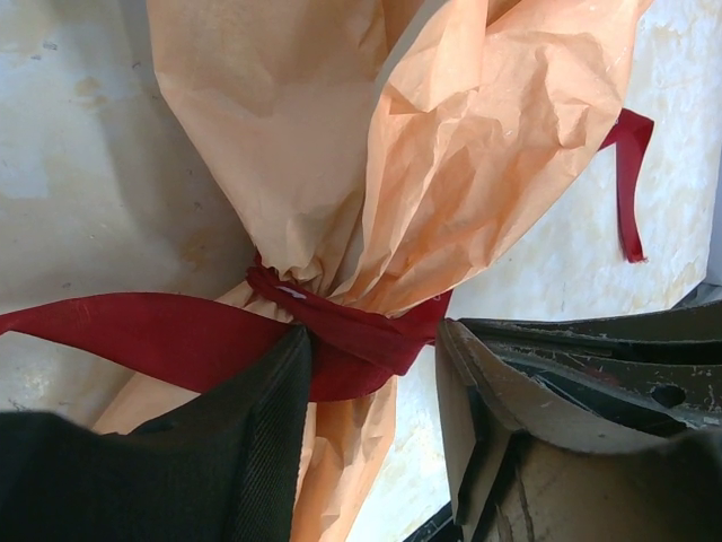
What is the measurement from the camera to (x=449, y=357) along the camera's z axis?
124 mm

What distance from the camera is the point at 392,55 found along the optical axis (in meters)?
0.116

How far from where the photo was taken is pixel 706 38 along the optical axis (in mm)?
395

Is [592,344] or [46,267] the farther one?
[592,344]

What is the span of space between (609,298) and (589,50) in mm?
290

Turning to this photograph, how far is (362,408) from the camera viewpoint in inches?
6.34

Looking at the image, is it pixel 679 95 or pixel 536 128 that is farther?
pixel 679 95

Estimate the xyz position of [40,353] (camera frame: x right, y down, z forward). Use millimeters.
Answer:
(-99, 26, 153)

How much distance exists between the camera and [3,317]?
144mm

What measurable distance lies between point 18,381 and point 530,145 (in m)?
0.173

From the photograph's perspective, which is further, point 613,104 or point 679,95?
point 679,95

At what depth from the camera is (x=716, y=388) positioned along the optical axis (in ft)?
0.469

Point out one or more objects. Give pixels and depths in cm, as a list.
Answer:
- dark red ribbon (345, 328): 14.7 cm

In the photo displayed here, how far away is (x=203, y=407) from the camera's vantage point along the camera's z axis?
86 mm

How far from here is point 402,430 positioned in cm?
26.6

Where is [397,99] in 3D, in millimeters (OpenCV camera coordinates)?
(9, -43, 121)

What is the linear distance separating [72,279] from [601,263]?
1.129 ft

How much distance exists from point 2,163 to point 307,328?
97 mm
